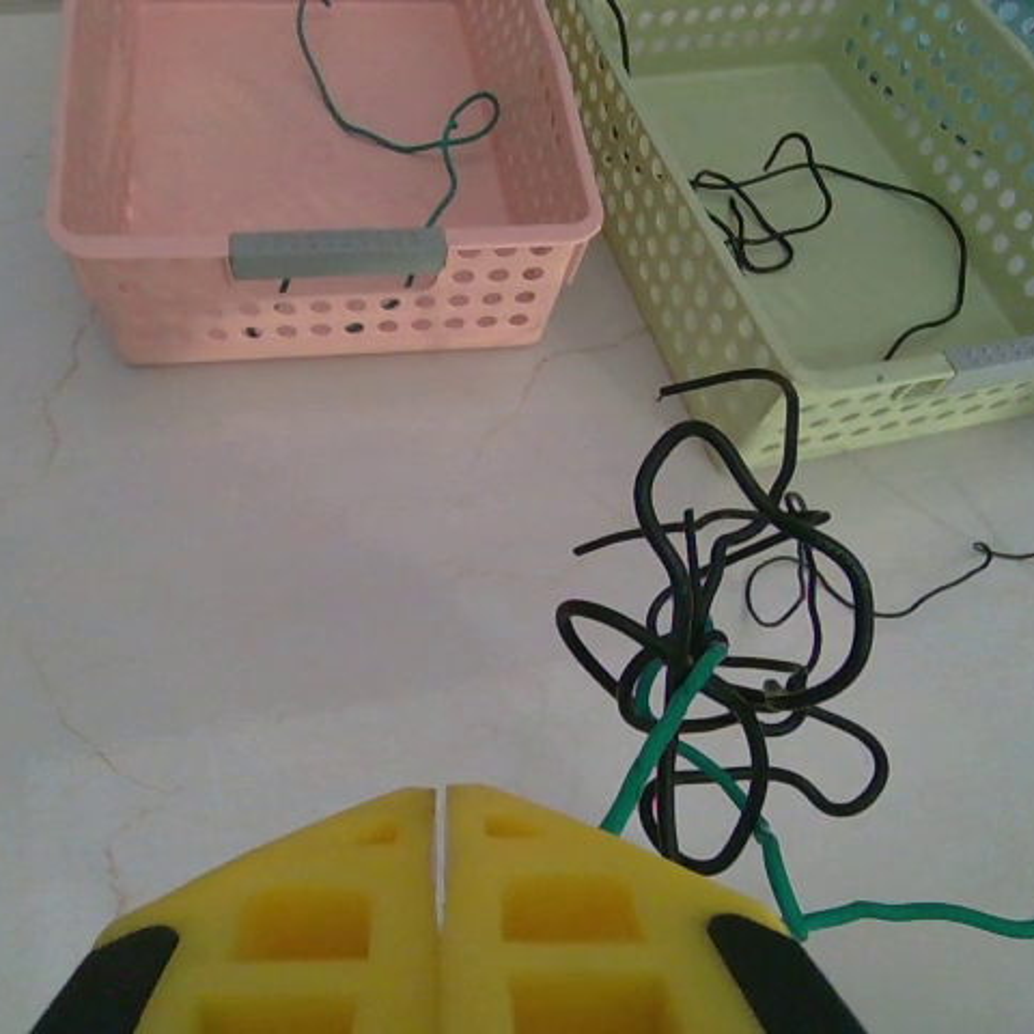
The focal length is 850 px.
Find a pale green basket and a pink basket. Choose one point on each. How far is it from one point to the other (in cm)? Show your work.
Pale green basket: pixel (914, 95), depth ≈ 46.4 cm
Pink basket: pixel (201, 149), depth ≈ 43.6 cm
Gap across the image ≈ 38.9 cm
Depth gap = 46.4 − 43.6 = 2.8 cm
Total distance = √(gap across the image² + depth gap²) = √(38.9² + 2.8²) = 39.0 cm
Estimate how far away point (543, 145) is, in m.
0.380
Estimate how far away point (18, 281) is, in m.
0.392
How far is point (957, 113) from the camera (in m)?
0.441
